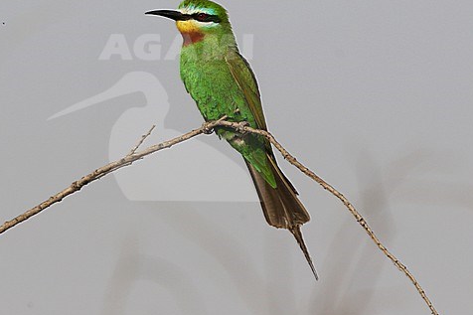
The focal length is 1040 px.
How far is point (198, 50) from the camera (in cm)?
90.8
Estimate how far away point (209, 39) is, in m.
0.905
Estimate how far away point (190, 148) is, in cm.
107.8
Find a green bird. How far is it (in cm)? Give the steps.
Position in the image: (236, 103)
Opposite edges: (184, 0), (315, 276)
Apparent span = √((315 - 184)² + (276 - 0)²) = 306 px
True span ≈ 26.5 cm
Depth = focal length · true span / apparent span = 1040 · 26.5 / 306 = 90.1 cm
